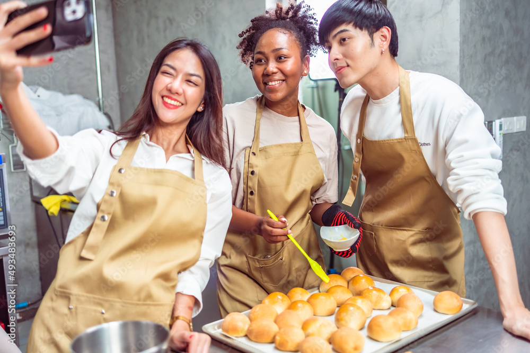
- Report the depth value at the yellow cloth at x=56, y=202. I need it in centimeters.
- That's 284 centimetres.
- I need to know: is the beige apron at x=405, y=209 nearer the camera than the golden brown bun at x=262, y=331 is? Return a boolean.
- false
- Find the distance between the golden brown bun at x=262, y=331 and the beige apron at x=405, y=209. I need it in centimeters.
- Just about 55 centimetres.
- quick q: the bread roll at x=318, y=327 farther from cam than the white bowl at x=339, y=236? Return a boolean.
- false
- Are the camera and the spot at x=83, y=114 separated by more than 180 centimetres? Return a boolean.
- true
